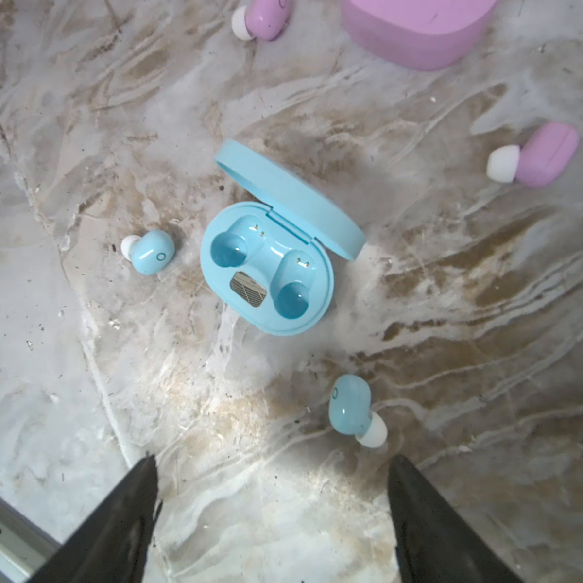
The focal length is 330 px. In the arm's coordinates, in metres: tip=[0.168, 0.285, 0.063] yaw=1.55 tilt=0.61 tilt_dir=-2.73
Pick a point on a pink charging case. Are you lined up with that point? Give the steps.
Pink charging case: at (418, 33)
Where the gripper would land if lowered vertically: (300, 421)
Error right in the image: about 0.048 m
Error up in the image: about 0.136 m
Image right, in the arm's axes = (cos(yaw), sin(yaw)) = (cos(1.55), sin(1.55)) = (0.021, 1.000)
Image up, in the arm's axes = (-sin(yaw), cos(yaw)) = (-1.000, 0.021)
Move = error right * image right + error up * image up = 0.048 * (0.021, 1.000) + 0.136 * (-1.000, 0.021) = (-0.135, 0.051) m
New position = tip + move = (0.168, 0.285) + (-0.135, 0.051) = (0.033, 0.336) m
Distance to move = sqrt((-0.135)^2 + 0.051^2) = 0.144 m
Lined up (within 0.02 m)? 0.144 >= 0.02, so no
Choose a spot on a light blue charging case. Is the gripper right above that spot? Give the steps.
Light blue charging case: at (262, 253)
Where the gripper would land if lowered vertically: (300, 421)
Error right in the image: about -0.011 m
Error up in the image: about 0.066 m
Image right, in the arm's axes = (cos(yaw), sin(yaw)) = (cos(1.55), sin(1.55)) = (0.021, 1.000)
Image up, in the arm's axes = (-sin(yaw), cos(yaw)) = (-1.000, 0.021)
Move = error right * image right + error up * image up = -0.011 * (0.021, 1.000) + 0.066 * (-1.000, 0.021) = (-0.066, -0.010) m
New position = tip + move = (0.168, 0.285) + (-0.066, -0.010) = (0.102, 0.275) m
Distance to move = sqrt((-0.066)^2 + (-0.010)^2) = 0.067 m
Lined up (within 0.02 m)? 0.067 >= 0.02, so no
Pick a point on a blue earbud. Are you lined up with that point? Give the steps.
Blue earbud: at (149, 251)
Where the gripper would land if lowered vertically: (300, 421)
Error right in the image: about -0.065 m
Error up in the image: about 0.070 m
Image right, in the arm's axes = (cos(yaw), sin(yaw)) = (cos(1.55), sin(1.55)) = (0.021, 1.000)
Image up, in the arm's axes = (-sin(yaw), cos(yaw)) = (-1.000, 0.021)
Move = error right * image right + error up * image up = -0.065 * (0.021, 1.000) + 0.070 * (-1.000, 0.021) = (-0.071, -0.064) m
New position = tip + move = (0.168, 0.285) + (-0.071, -0.064) = (0.097, 0.221) m
Distance to move = sqrt((-0.071)^2 + (-0.064)^2) = 0.096 m
Lined up (within 0.02 m)? 0.096 >= 0.02, so no
